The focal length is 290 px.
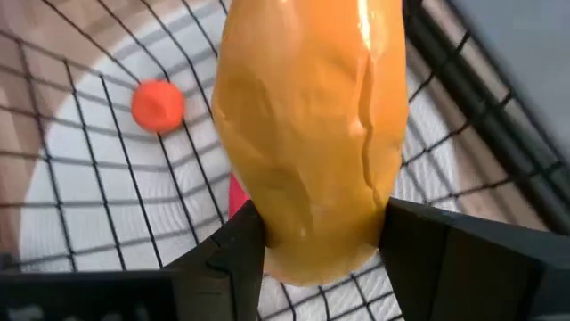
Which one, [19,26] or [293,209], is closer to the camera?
[293,209]

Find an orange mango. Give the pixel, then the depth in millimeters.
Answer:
[311,134], 74 millimeters

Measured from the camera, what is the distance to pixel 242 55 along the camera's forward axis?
0.07 meters

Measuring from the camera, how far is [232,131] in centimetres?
8.3

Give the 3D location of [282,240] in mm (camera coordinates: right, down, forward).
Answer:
(-2, 25, 93)

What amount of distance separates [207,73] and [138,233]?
0.15 m

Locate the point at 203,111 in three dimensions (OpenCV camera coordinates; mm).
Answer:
(-78, -46, 262)

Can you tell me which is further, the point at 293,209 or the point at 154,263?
the point at 154,263

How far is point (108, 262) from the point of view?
0.797ft

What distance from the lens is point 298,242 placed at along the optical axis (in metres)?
0.09

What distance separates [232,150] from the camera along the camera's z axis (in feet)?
0.28

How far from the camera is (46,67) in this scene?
0.976ft

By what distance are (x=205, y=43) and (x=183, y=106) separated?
7.2 centimetres

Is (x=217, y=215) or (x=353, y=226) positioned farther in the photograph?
(x=217, y=215)

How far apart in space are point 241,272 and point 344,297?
17.3 centimetres

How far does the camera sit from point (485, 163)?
0.729ft

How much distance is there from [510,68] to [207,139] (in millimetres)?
260

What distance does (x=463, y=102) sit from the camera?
23.3 cm
